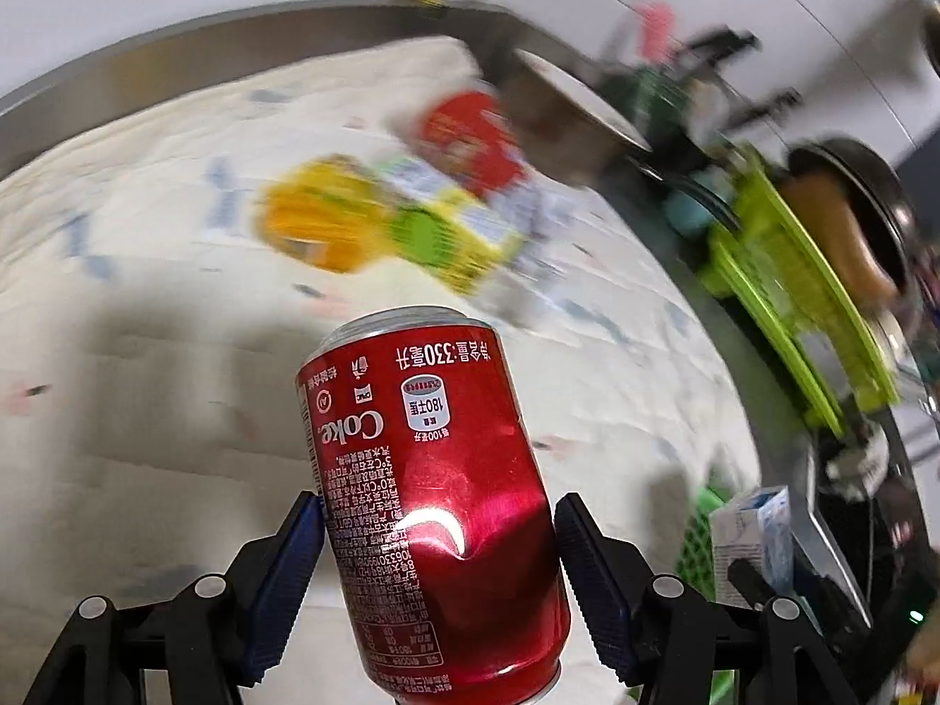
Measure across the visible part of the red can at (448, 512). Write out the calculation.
True size ~ 5.7 cm
Endpoints: (331, 541), (543, 489)
Size in the image = sqrt((543 - 331)**2 + (541 - 489)**2) = 218 px
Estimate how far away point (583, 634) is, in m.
0.233
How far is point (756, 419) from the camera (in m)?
0.444
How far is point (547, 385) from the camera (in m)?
0.303
